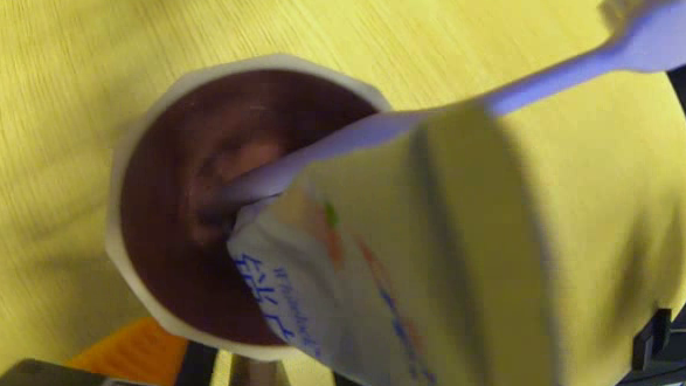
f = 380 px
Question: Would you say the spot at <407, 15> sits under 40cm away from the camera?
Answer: Yes.

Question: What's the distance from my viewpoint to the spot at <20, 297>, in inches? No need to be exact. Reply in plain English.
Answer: The spot at <20, 297> is at a depth of 6in.

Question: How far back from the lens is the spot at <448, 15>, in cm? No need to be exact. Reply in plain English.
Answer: Measured from the camera, the spot at <448, 15> is 22cm away.

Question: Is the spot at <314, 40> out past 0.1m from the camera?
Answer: Yes.

